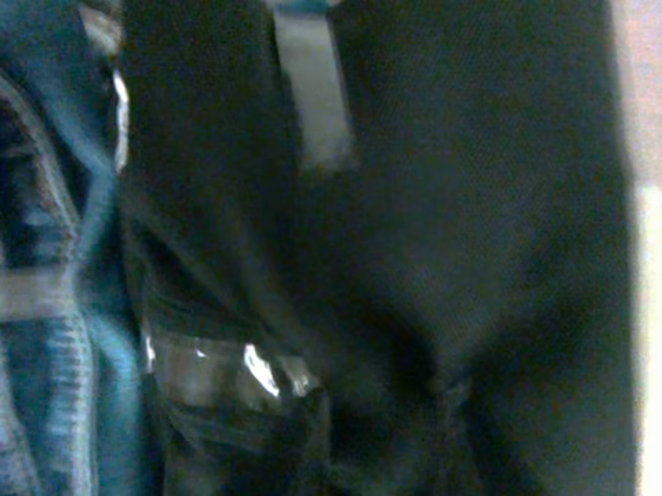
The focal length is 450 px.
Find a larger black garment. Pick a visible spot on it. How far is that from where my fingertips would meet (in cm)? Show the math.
Where the fingertips would meet: at (364, 410), depth ≈ 9.5 cm
Larger black garment: at (426, 267), depth ≈ 14.3 cm
Forward = object depth - fingertip depth = 14.3 - 9.5 = 4.8 cm
Right of the fingertips ≈ 2.0 cm
Down from the fingertips ≈ -2.8 cm
Total distance = √(forward² + right² + down²) = √(4.8² + 2.0² + (-2.8)²) = 5.9 cm
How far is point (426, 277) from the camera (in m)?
0.143
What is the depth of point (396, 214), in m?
0.141
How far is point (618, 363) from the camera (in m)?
0.155
